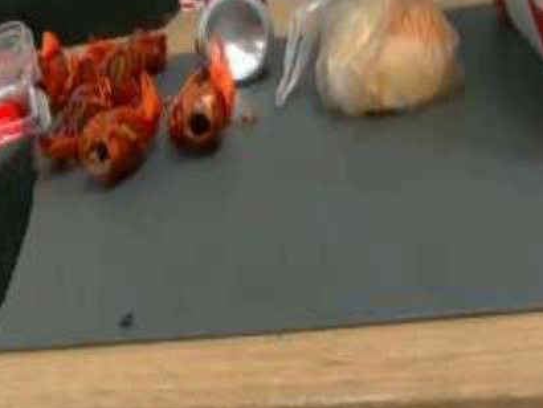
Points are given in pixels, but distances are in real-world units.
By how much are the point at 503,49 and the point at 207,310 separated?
0.288m

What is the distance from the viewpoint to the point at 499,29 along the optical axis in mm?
475

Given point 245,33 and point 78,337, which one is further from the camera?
point 245,33

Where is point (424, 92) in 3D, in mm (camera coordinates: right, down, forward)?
(85, -48, 360)

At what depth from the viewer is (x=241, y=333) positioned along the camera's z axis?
8.37 inches

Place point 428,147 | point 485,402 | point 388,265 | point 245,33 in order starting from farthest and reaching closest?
1. point 245,33
2. point 428,147
3. point 388,265
4. point 485,402

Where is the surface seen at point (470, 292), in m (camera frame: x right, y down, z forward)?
(0.063, 0.021, 0.210)

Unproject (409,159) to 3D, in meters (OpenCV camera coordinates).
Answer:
(0.065, -0.016, 0.305)

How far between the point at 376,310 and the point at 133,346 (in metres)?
0.082

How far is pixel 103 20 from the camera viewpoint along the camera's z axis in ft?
2.423

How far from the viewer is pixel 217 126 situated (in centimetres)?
35.7

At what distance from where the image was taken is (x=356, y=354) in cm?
19.4

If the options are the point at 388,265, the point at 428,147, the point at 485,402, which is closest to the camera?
the point at 485,402

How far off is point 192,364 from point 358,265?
6.7 centimetres

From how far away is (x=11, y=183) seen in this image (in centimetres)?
10.8

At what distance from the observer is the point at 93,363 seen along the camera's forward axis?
0.213 m

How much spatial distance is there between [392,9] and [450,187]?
0.381ft

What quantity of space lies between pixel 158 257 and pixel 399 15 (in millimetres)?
180

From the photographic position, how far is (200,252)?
0.264 metres

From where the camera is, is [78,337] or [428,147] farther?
[428,147]

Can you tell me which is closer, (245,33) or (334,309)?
(334,309)

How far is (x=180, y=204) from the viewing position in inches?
12.01

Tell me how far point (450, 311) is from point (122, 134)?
0.193 meters
